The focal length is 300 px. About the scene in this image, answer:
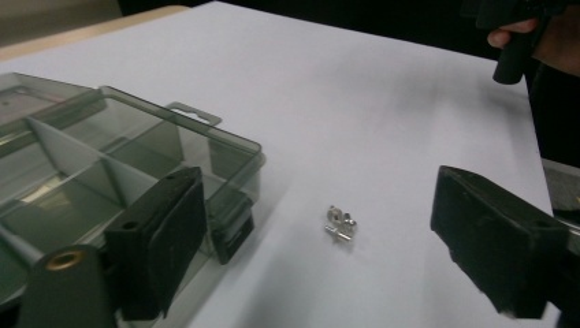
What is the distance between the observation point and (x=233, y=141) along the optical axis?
6.69 inches

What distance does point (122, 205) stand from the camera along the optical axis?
169 millimetres

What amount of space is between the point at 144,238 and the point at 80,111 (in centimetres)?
17.7

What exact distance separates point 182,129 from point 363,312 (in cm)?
14.4

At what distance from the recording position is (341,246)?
0.167m

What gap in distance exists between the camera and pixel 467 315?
0.468ft

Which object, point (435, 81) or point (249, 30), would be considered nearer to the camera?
point (435, 81)

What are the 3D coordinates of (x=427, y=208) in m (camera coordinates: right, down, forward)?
(0.090, 0.029, 0.193)

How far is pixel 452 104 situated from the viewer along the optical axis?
298 millimetres

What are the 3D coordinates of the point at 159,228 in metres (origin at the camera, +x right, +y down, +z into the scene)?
(-0.030, 0.015, 0.067)

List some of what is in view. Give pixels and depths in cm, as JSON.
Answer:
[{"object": "screws", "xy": [339, 226], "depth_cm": 17.6}]

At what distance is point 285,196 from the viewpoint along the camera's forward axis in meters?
0.193

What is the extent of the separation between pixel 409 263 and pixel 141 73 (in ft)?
0.982

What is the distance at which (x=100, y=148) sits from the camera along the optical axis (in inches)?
8.46

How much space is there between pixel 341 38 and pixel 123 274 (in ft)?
1.372

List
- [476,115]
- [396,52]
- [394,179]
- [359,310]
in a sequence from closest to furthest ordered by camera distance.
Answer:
[359,310] → [394,179] → [476,115] → [396,52]

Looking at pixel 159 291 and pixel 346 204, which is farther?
pixel 346 204

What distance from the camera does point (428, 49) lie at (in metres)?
0.408
